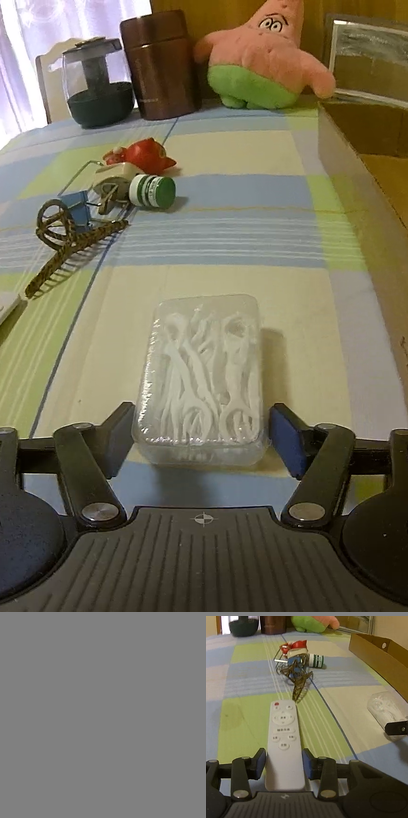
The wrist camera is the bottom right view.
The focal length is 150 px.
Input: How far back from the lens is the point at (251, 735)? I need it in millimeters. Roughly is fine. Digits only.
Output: 191
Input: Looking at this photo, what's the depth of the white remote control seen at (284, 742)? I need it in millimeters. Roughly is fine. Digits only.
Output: 162
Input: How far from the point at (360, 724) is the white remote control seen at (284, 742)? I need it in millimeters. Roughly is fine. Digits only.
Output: 129
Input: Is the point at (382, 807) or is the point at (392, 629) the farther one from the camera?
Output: point at (392, 629)
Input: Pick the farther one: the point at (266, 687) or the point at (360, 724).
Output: point at (266, 687)
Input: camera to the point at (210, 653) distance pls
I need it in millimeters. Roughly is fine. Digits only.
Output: 369
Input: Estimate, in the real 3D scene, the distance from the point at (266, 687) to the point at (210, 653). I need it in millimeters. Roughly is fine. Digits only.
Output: 287
